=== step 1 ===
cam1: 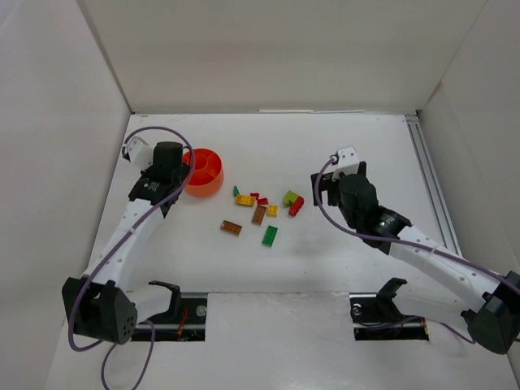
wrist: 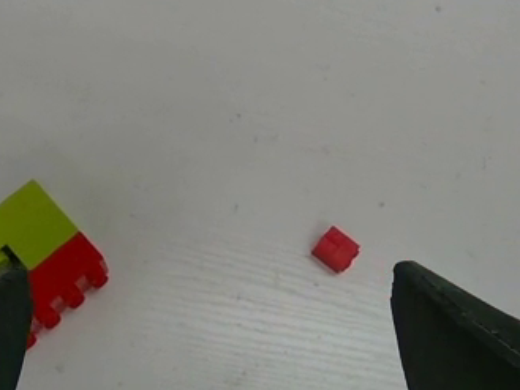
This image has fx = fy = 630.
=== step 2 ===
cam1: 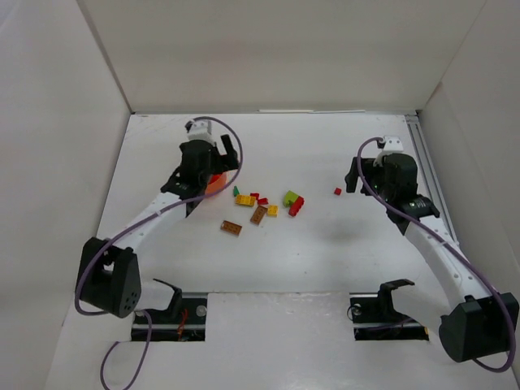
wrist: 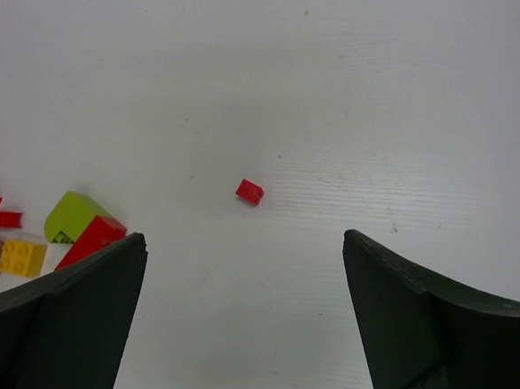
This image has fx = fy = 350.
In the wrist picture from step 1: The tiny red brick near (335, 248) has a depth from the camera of 34.7 cm.
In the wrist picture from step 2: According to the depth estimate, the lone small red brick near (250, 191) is 31.8 cm from the camera.
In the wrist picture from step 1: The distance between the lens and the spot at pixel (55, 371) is 31.6 cm.
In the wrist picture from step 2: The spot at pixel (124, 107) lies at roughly 36.4 cm from the camera.
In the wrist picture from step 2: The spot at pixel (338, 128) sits 33.3 cm from the camera.
